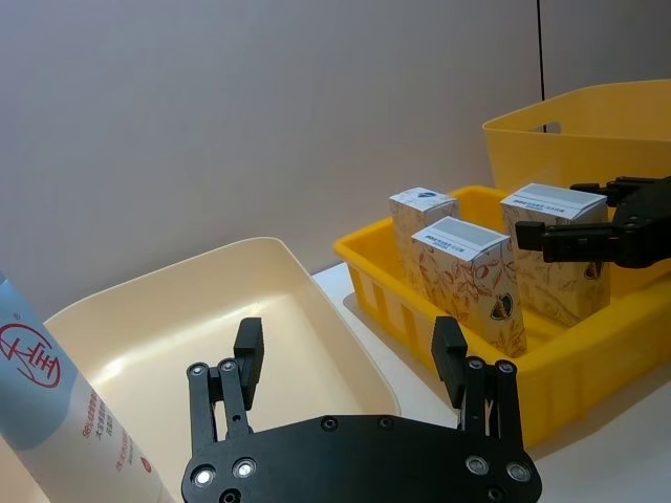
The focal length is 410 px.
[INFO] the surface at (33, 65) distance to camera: 14.0 in
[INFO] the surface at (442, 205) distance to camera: 13.3 in
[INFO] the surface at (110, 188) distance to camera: 16.1 in
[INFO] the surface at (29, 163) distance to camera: 14.9 in
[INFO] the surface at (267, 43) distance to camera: 16.5 in
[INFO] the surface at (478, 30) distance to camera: 19.7 in
